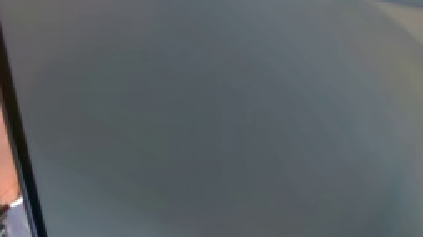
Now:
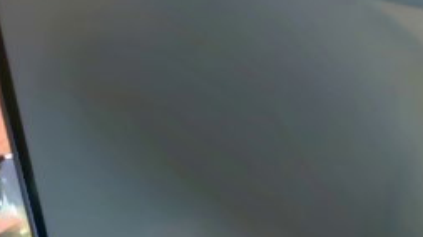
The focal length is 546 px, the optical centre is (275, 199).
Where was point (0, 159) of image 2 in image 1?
[6, 208]
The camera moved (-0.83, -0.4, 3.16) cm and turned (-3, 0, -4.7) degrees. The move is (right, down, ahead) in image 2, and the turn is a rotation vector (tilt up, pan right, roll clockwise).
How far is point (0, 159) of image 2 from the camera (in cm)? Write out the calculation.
In image 1: (6, 208)
Lens distortion: small
Without the rotation = (6, 208) rotated by (3, 0, 4.7) degrees = (7, 157)
Parallax in x = 7 - 0 = 7 px, too small to triangulate
Depth ≈ 58.3 cm
